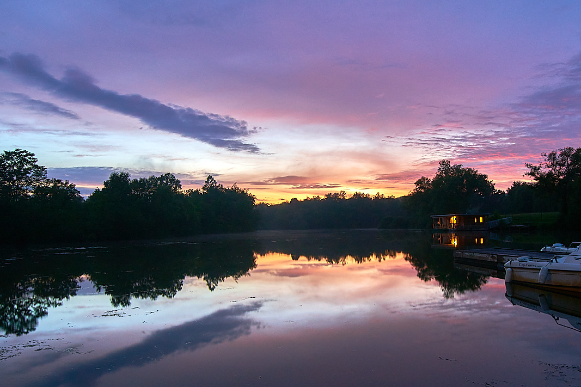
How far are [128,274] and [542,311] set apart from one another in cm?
1787

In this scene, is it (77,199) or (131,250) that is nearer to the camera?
(131,250)

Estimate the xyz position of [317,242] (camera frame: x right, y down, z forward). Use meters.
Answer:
(3.29, 5.90, 51.93)

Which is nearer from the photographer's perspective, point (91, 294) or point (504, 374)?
point (504, 374)

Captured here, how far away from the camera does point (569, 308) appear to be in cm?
1168

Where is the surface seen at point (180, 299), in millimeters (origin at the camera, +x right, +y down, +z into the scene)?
(-3463, 3405, 14247)

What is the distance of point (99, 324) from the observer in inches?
437

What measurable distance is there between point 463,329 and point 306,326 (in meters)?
3.61

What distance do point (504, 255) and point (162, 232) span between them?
61012mm

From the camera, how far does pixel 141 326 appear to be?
35.2ft

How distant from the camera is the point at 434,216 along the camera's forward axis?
2626 inches

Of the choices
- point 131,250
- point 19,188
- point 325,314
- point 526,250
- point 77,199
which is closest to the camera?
point 325,314

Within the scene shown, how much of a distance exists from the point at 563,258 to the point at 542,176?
50.4m

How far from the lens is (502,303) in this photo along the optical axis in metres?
12.7

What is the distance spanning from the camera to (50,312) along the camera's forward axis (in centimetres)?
1289

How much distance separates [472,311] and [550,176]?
5404 cm

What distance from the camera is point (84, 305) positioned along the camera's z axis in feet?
45.2

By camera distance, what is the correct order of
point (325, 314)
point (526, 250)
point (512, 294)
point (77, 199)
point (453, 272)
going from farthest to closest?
point (77, 199), point (526, 250), point (453, 272), point (512, 294), point (325, 314)

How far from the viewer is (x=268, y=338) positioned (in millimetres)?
9365

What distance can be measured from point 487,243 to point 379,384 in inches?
1425

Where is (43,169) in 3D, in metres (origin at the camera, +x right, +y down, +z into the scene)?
(-32.97, -3.20, 61.70)

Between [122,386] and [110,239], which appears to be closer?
[122,386]

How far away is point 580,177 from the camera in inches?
1984
